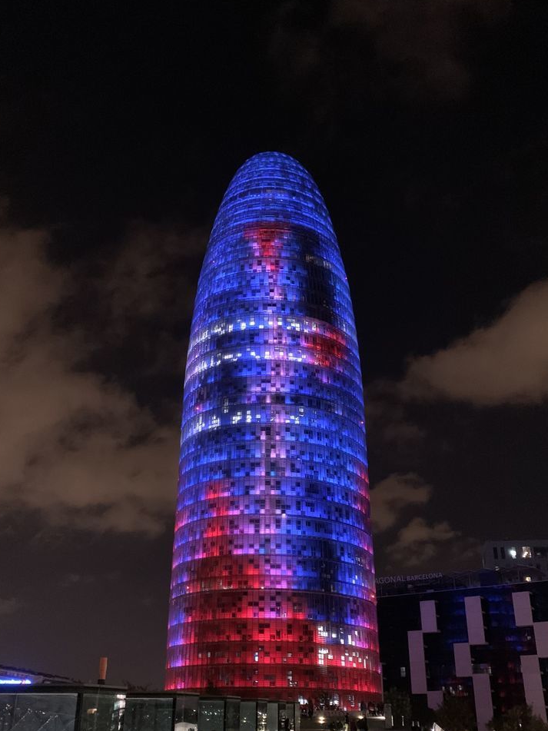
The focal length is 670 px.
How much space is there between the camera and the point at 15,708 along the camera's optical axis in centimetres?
2274

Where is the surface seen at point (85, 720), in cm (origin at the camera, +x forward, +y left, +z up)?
(2264, 654, -1242)

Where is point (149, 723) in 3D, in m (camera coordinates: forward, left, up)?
(29.86, 5.70, -16.48)

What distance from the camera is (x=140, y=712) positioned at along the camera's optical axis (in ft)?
98.0

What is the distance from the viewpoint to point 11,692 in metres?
22.9

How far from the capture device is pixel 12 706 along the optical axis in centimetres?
2271

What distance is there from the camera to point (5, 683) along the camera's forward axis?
75.5ft

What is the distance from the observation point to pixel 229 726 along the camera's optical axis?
3564 centimetres

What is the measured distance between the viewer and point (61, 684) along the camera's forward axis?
22.8m

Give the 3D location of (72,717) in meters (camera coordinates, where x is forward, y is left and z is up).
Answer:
(22.30, 6.89, -12.13)

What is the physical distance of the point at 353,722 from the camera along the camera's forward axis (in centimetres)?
6070

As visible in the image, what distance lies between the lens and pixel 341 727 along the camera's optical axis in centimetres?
6175
